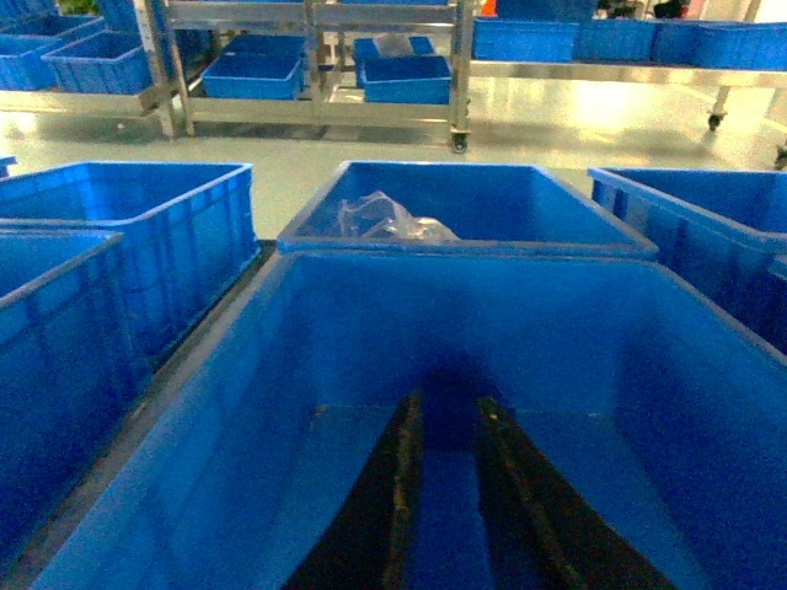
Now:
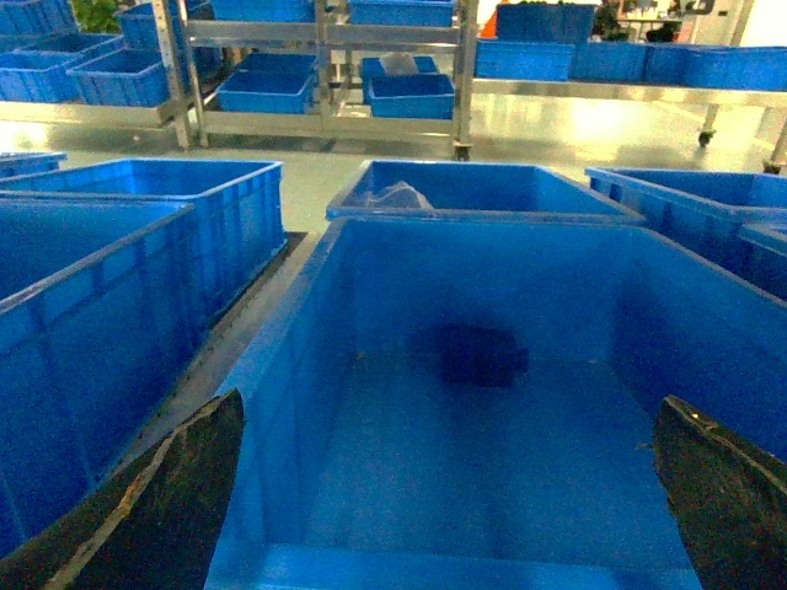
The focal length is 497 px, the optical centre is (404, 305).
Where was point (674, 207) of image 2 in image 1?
[690, 226]
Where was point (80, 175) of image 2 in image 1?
[20, 184]
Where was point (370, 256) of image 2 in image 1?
[329, 297]
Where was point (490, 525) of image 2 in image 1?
out of view
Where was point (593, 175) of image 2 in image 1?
[596, 176]
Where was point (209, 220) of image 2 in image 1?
[150, 246]
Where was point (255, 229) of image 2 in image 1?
[217, 243]
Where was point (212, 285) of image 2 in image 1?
[158, 319]
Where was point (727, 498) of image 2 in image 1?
on the gripper
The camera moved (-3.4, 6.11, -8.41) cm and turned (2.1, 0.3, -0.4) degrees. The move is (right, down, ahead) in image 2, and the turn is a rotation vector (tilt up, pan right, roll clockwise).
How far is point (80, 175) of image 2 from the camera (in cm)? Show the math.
In image 1: (20, 184)
Lens distortion: small
Without the rotation = (20, 184) rotated by (-2.1, -0.3, 0.4) degrees = (20, 200)
Parallax in x = 20 − 80 = -60 px
Pixels from centre = 20 − 404 = -384 px
Depth = (focal length × move right − pixels from centre × move ahead) ÷ parallax = (497 × (-3.4) − (-384) × (-8.41)) ÷ (-60) = (-1689.8 − 3229.44) ÷ (-60) = -4919.24 ÷ (-60) = 82.0 cm
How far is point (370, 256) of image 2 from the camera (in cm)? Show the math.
In image 1: (329, 297)
Lens distortion: small
Without the rotation = (329, 297) rotated by (-2.1, -0.3, 0.4) degrees = (326, 315)
Parallax in y = 315 − 256 = 59 px
Pixels from centre = 315 − 305 = 10 px
Depth = (focal length × move down − pixels from centre × move ahead) ÷ parallax = (497 × 6.11 − 10 × (-8.41)) ÷ 59 = (3036.67 − (-84.1)) ÷ 59 = 3120.77 ÷ 59 = 52.9 cm
